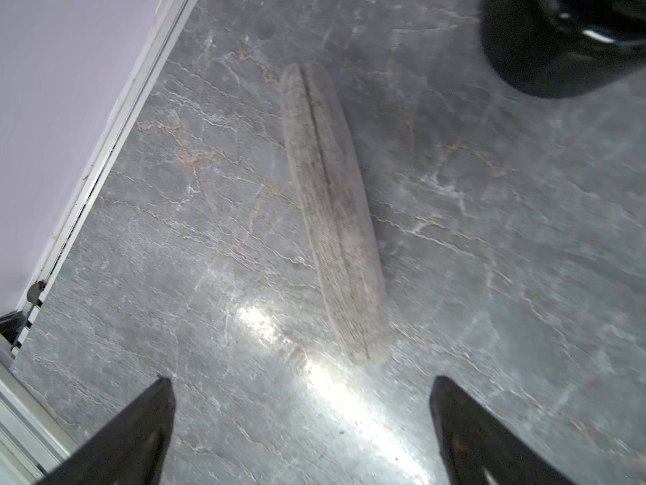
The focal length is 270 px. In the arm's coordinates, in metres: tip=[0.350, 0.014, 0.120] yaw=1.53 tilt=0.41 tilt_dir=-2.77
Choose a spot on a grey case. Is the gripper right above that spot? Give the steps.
Grey case: at (332, 209)
Going straight down, the gripper lands at: (319, 297)
Error right in the picture ≈ 0.011 m
Error up in the picture ≈ 0.059 m
Picture right, in the arm's axes = (cos(yaw), sin(yaw)) = (cos(1.53), sin(1.53)) = (0.041, 0.999)
Picture up, in the arm's axes = (-sin(yaw), cos(yaw)) = (-0.999, 0.041)
Move = error right × picture right + error up × picture up = 0.011 × (0.041, 0.999) + 0.059 × (-0.999, 0.041) = (-0.058, 0.013) m
Target = tip + move = (0.350, 0.014) + (-0.058, 0.013) = (0.292, 0.027) m
Distance to move = √((-0.058)² + 0.013²) = 0.059 m
Lined up (within 0.02 m)? 0.059 ≥ 0.02, so no
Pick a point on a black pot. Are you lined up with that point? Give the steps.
Black pot: at (575, 45)
Going straight down, the gripper lands at: (319, 297)
Error right in the picture ≈ 0.116 m
Error up in the picture ≈ 0.127 m
Picture right, in the arm's axes = (cos(yaw), sin(yaw)) = (cos(1.53), sin(1.53)) = (0.041, 0.999)
Picture up, in the arm's axes = (-sin(yaw), cos(yaw)) = (-0.999, 0.041)
Move = error right × picture right + error up × picture up = 0.116 × (0.041, 0.999) + 0.127 × (-0.999, 0.041) = (-0.122, 0.121) m
Target = tip + move = (0.350, 0.014) + (-0.122, 0.121) = (0.228, 0.135) m
Distance to move = √((-0.122)² + 0.121²) = 0.172 m
Lined up (within 0.02 m)? 0.172 ≥ 0.02, so no
